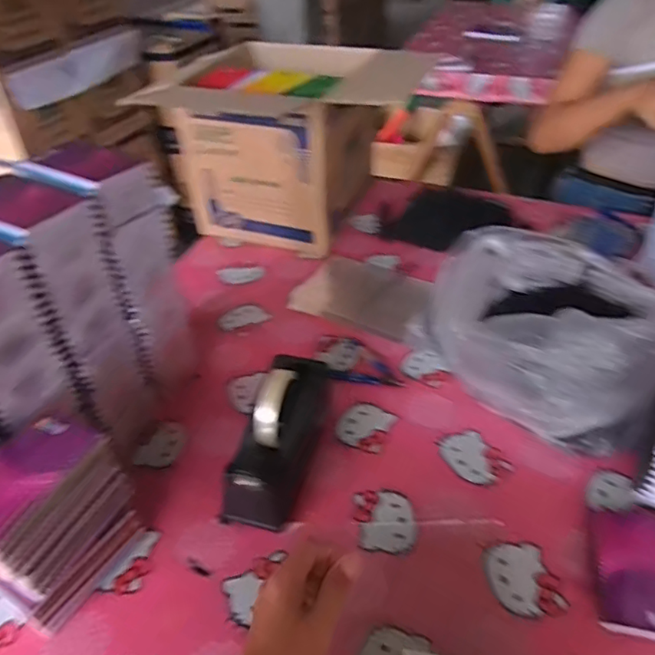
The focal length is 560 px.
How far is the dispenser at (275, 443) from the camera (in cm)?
69.1
